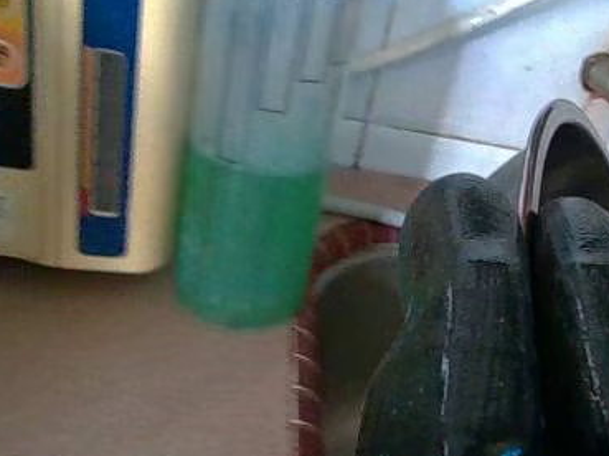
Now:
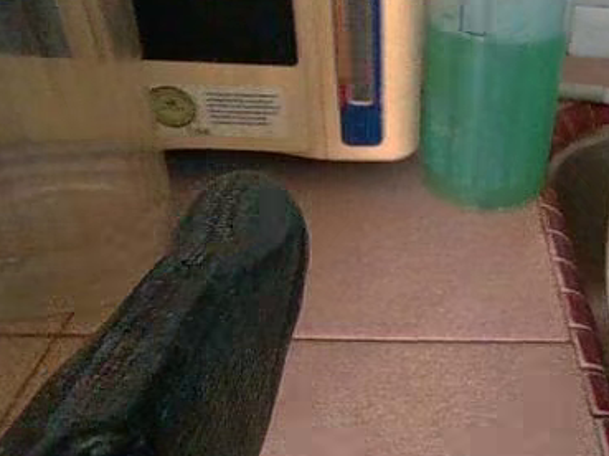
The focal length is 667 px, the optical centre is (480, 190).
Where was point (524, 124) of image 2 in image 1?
[278, 249]
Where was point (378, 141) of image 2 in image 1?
[120, 252]
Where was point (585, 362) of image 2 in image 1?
out of view
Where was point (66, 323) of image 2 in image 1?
out of view
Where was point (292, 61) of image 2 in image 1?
[27, 166]
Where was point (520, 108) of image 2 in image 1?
[274, 234]
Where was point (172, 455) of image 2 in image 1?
on the gripper
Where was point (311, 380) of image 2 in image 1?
out of view
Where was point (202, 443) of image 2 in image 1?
on the gripper
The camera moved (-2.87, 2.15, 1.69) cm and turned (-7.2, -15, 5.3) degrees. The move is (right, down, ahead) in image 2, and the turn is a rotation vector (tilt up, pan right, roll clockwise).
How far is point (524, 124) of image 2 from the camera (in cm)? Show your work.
Match in image 1: (278, 249)
Lens distortion: small
Without the rotation = (278, 249) rotated by (7.2, 15, -5.3) degrees = (461, 174)
Shift in x = 461 - 524 = -63 px
Pixels from centre = 461 - 480 = -19 px
Depth = (focal length · move right - pixels from centre · move ahead) / shift = (667 · (-2.87) - (-19) · 1.69) / (-63) = (-1914.29 - (-32.11)) / (-63) = -1882.18 / (-63) = 29.9 cm
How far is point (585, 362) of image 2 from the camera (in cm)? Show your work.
Match in image 1: out of view, so can't triangulate
Depth ≈ 24.1 cm
